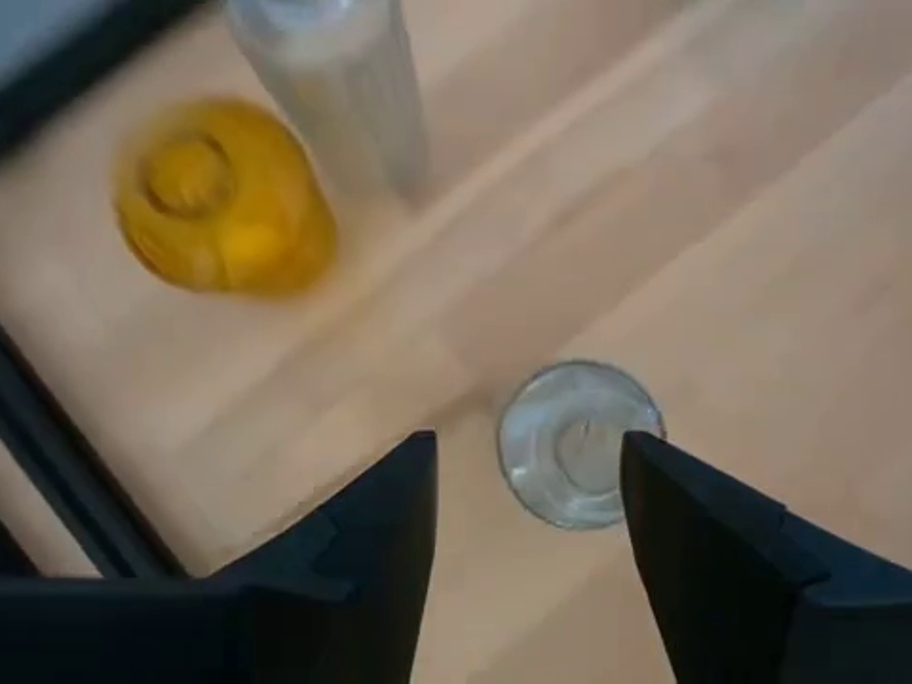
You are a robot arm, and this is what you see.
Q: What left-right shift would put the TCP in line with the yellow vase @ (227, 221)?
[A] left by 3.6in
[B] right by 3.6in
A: A
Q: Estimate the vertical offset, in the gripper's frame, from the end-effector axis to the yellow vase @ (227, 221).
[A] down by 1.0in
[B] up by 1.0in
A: B
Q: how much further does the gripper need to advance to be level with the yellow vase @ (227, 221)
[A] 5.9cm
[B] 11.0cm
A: B
